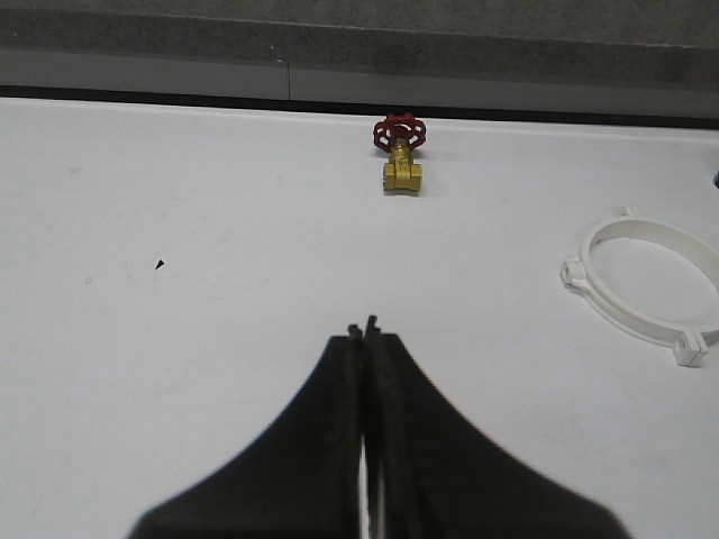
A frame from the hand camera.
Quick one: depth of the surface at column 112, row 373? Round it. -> The camera is separated from the surface at column 112, row 373 by 37 centimetres.
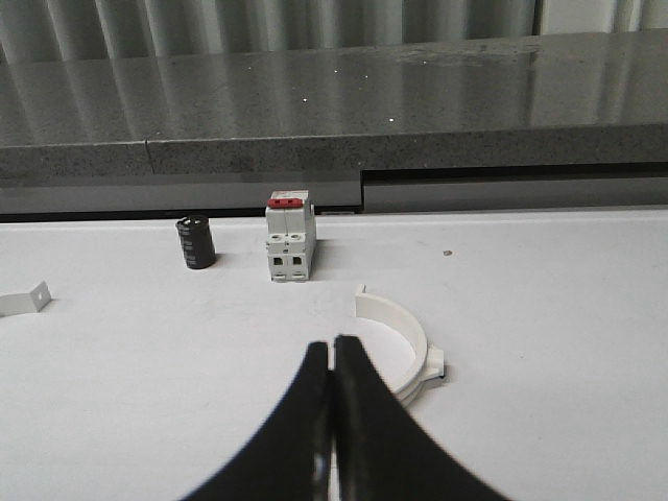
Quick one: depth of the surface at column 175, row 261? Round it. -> The camera is separated from the surface at column 175, row 261 by 52 centimetres.
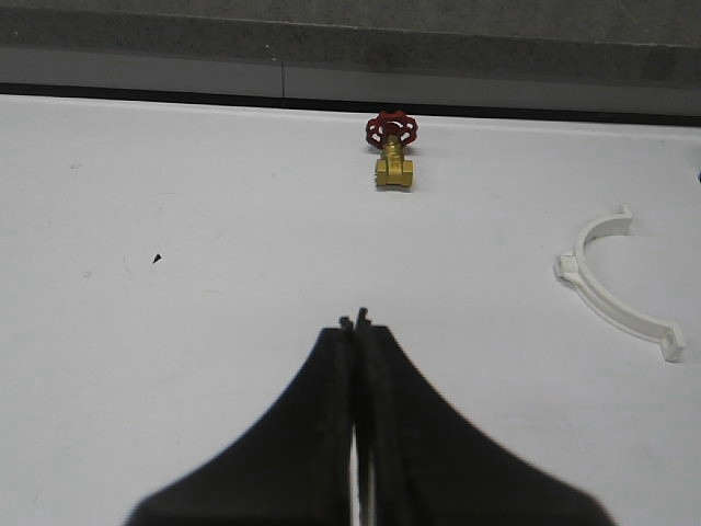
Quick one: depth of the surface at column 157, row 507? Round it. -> The camera is separated from the surface at column 157, row 507 by 6 centimetres.
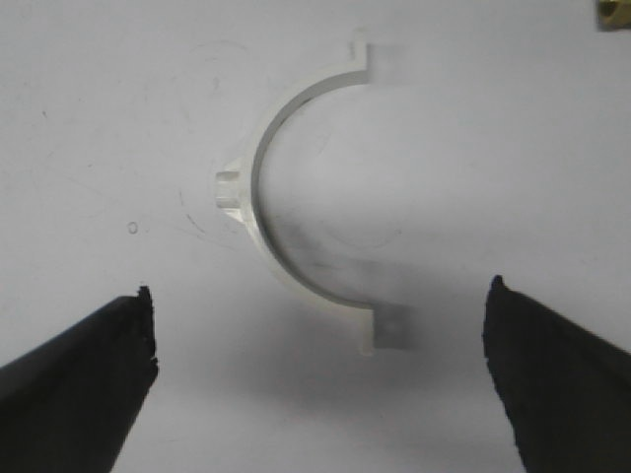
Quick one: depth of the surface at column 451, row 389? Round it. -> The camera is separated from the surface at column 451, row 389 by 23 centimetres.
